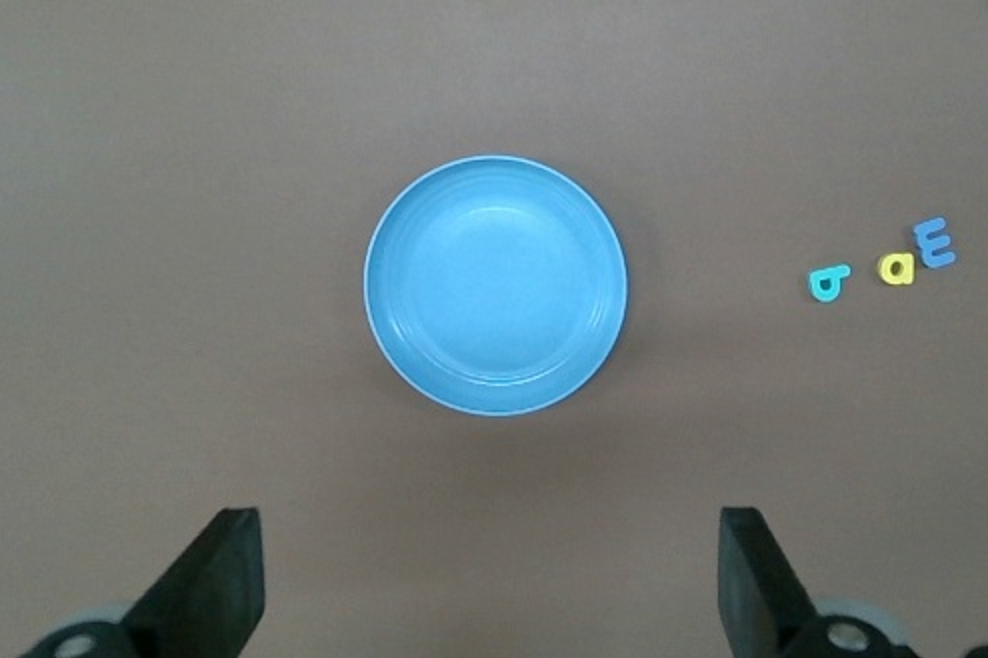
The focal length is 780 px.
> How far forward of the tool tip is the blue plate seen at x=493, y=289, along the tool axis? Measure in m.
The blue plate is 0.434 meters ahead.
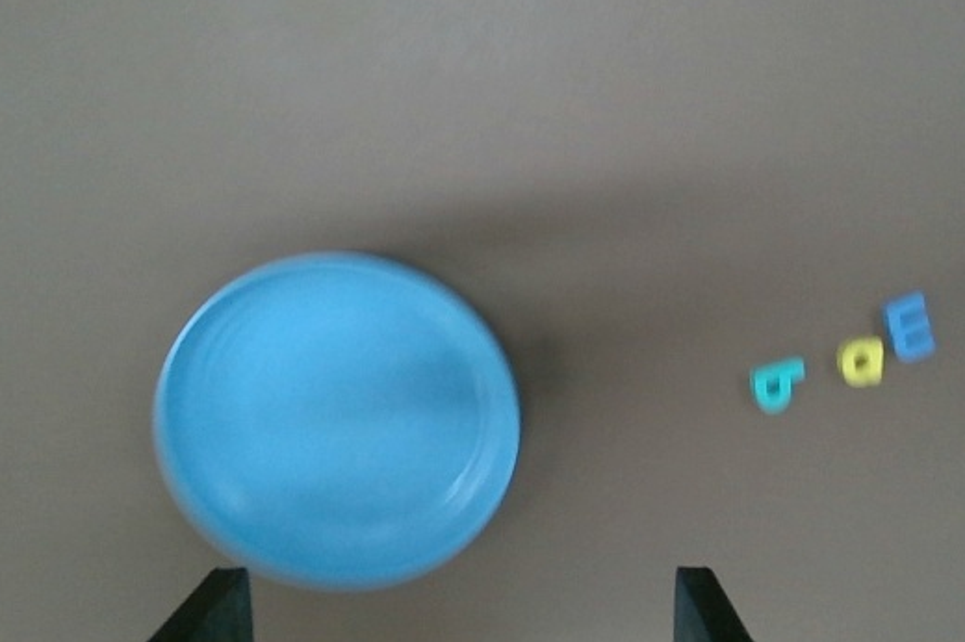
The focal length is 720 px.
> How far forward of the tool tip is the blue plate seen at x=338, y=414, along the tool axis? Measure in m.
The blue plate is 0.249 meters ahead.
